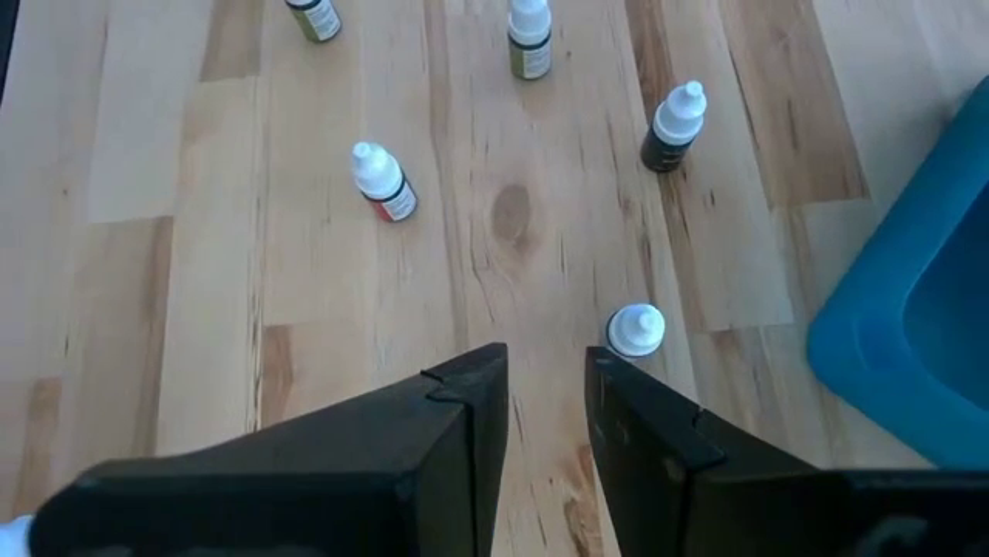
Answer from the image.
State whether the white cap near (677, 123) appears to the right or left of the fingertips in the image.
right

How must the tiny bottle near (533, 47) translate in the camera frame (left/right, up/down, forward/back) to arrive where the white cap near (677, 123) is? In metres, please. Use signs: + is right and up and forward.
(0.052, -0.041, -0.027)

